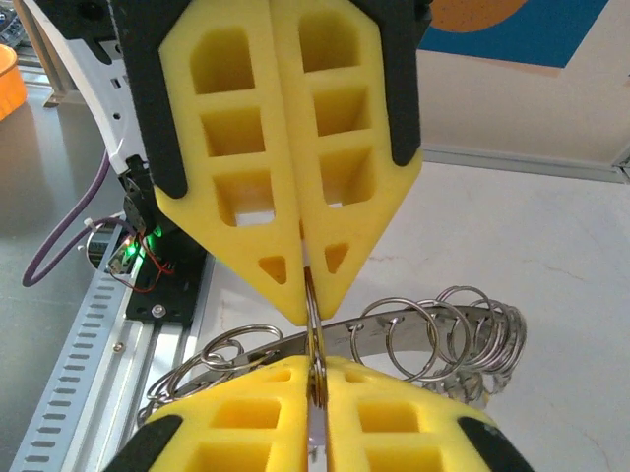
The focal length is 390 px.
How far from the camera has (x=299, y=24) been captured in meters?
0.071

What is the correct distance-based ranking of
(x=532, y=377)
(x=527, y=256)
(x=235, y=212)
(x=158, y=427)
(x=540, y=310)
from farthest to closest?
(x=527, y=256), (x=540, y=310), (x=532, y=377), (x=235, y=212), (x=158, y=427)

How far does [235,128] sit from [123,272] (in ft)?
1.326

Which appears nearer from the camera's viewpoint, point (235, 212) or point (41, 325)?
point (235, 212)

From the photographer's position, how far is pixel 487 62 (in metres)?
0.597

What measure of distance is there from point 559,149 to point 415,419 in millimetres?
825

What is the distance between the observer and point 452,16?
0.543 m

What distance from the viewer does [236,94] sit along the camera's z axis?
6.9 cm

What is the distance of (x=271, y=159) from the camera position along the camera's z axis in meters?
0.071

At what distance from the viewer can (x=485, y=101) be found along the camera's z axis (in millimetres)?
653

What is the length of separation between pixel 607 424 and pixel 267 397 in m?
0.480

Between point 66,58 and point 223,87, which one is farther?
point 66,58

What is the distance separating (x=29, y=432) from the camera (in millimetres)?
332

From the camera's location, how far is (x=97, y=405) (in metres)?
0.350

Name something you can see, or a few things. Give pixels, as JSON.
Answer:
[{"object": "keyring", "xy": [366, 333]}]

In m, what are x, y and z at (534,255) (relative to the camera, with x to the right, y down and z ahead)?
(0.303, 0.026, 0.527)

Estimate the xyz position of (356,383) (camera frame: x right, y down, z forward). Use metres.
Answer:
(0.009, 0.029, 0.076)

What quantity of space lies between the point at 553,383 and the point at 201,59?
48.6 centimetres
